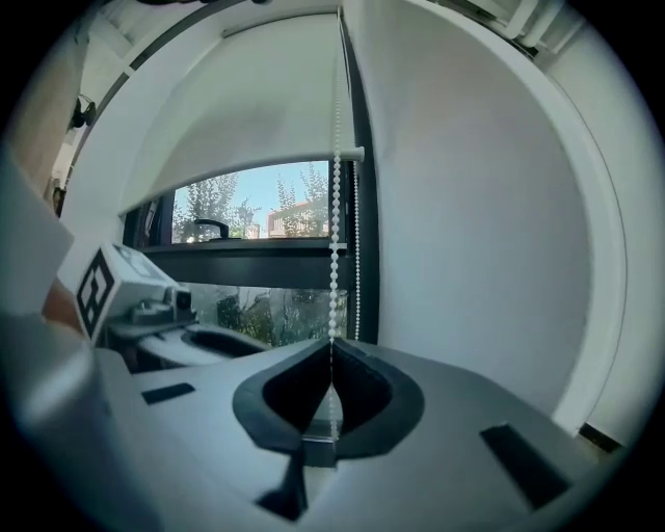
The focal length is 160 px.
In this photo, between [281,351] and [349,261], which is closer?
[281,351]

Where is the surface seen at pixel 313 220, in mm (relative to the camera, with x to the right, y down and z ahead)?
(-52, -111, 394)

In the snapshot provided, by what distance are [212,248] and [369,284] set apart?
32.8 centimetres

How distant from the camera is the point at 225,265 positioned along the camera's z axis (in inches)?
11.74

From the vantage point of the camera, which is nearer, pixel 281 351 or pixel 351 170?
pixel 281 351

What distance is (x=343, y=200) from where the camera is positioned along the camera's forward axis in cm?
27.9

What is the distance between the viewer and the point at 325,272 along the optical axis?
29.1cm

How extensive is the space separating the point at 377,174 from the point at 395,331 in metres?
0.233

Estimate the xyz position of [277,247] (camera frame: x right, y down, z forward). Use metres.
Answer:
(-0.103, -0.030, 0.283)

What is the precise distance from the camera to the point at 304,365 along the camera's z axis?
0.248 ft

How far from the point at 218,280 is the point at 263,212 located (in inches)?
8.37

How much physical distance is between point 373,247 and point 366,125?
24.1cm

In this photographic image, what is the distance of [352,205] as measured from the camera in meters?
0.283

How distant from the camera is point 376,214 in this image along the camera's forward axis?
236 mm

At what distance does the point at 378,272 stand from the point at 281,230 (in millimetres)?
285

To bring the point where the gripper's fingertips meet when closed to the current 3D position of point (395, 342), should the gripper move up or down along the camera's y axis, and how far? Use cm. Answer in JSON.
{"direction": "down", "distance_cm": 4.4}

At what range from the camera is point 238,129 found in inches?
9.09

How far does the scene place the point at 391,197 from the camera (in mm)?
180

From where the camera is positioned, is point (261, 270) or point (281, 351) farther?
point (261, 270)

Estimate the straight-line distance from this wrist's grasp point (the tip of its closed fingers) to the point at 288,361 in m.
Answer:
0.039

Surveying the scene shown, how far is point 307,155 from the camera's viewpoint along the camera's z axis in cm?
22.9

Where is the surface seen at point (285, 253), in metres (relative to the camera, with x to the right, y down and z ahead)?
(-0.092, -0.021, 0.292)

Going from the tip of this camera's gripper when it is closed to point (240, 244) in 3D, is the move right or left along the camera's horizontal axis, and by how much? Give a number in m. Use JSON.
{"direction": "left", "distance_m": 0.178}

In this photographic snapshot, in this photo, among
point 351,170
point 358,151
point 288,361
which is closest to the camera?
point 288,361

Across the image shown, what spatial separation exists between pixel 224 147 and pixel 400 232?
0.352 m

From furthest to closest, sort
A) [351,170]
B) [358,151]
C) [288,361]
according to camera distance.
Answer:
[351,170] → [358,151] → [288,361]

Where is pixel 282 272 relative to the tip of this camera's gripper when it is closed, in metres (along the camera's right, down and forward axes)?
(-0.092, -0.036, 0.187)
